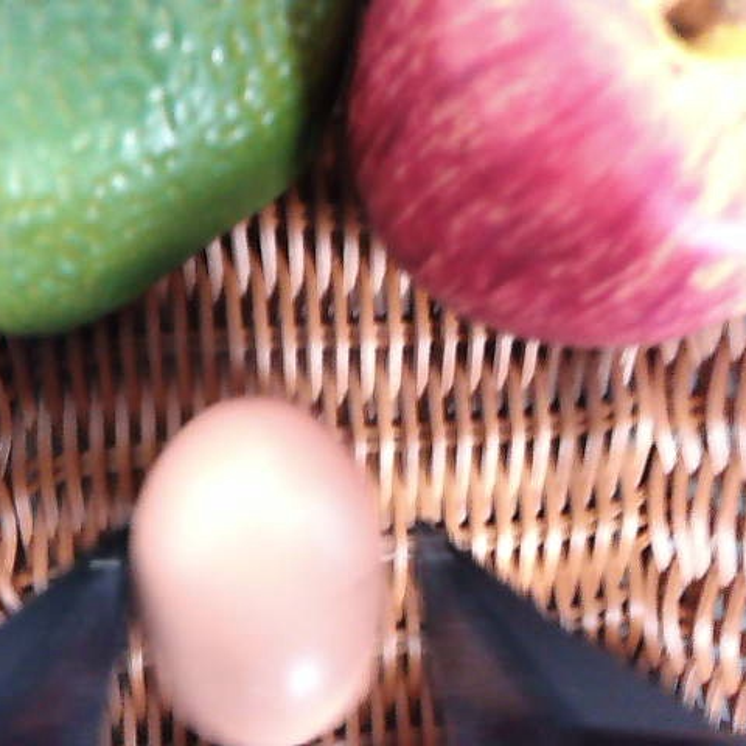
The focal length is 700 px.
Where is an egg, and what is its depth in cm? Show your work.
Location: (258, 571)
Edge pixels: (136, 589), (381, 555)
Size in pixels = sqrt((381 - 136)^2 + (589 - 555)^2) = 247 px
Physical size ≈ 4.0 cm
Depth = focal length * physical size / size in pixels = 700 * 4.0 / 247 = 11.3 cm
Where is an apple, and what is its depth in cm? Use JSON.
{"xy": [557, 151], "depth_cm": 6.9}
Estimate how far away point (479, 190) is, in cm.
7.5
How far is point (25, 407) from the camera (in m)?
0.139
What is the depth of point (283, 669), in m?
0.106
